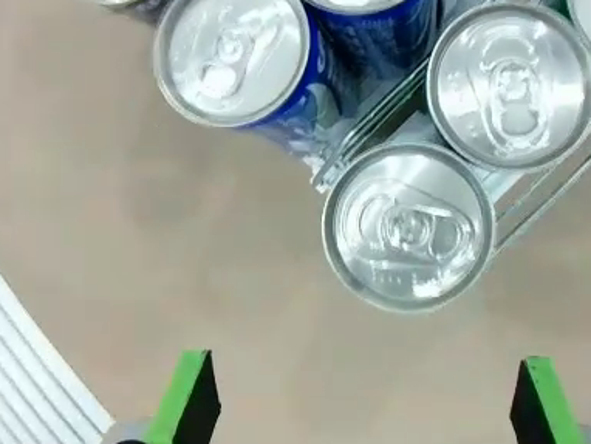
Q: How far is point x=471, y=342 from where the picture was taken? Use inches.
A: about 11.8 in
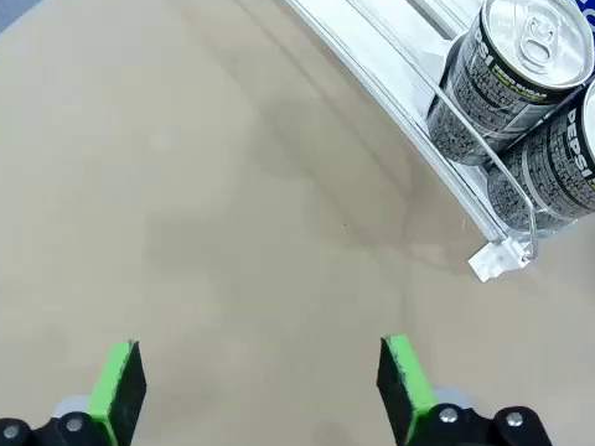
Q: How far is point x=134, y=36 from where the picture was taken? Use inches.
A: about 11.5 in
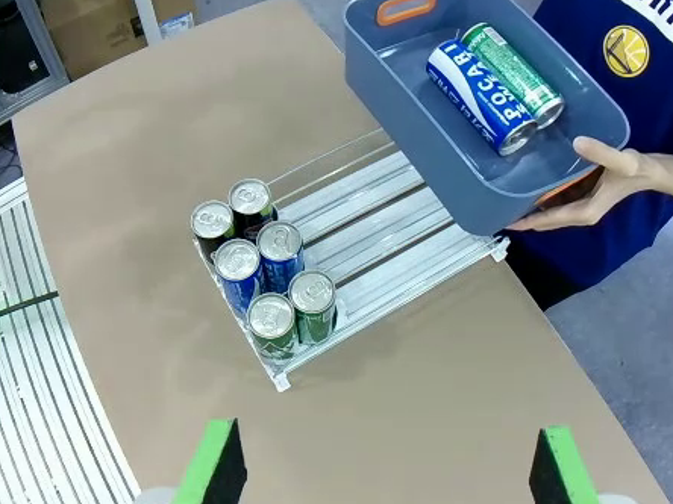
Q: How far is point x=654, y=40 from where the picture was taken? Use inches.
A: about 19.6 in
